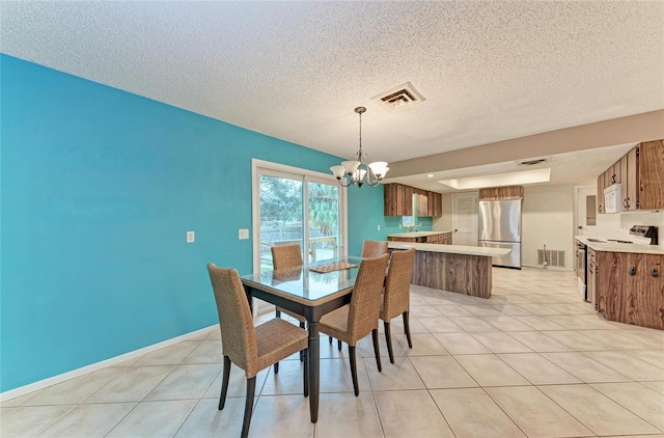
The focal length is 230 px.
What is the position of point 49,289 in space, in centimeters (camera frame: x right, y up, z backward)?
(-213, -53, -176)

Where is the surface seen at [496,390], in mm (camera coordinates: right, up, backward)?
(1161, -1212, -1649)

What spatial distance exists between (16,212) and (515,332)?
444cm

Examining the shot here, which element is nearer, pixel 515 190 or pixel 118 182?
pixel 118 182

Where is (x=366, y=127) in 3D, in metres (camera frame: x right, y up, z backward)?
(0.42, 1.11, -2.83)

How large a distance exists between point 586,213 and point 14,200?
851cm

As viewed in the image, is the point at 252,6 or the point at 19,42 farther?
the point at 19,42

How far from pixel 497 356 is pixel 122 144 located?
3786 millimetres

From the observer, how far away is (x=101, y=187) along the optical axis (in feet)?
6.40

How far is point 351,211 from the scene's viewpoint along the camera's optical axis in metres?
4.34

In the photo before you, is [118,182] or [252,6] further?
[118,182]

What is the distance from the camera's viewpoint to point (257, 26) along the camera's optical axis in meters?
1.37

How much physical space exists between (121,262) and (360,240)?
11.3 feet

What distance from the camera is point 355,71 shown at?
176 centimetres

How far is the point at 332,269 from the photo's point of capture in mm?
2326

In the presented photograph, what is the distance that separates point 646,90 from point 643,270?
185cm

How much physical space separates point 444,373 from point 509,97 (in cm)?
247

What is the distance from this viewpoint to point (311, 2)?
1.22 metres

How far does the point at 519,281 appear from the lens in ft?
14.5

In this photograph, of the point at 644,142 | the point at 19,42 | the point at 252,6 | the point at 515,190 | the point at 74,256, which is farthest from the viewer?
the point at 515,190

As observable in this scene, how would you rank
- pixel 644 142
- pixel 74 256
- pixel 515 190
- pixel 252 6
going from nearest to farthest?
pixel 252 6 < pixel 74 256 < pixel 644 142 < pixel 515 190

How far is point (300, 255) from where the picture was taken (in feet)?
9.19

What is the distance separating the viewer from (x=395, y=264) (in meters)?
2.00
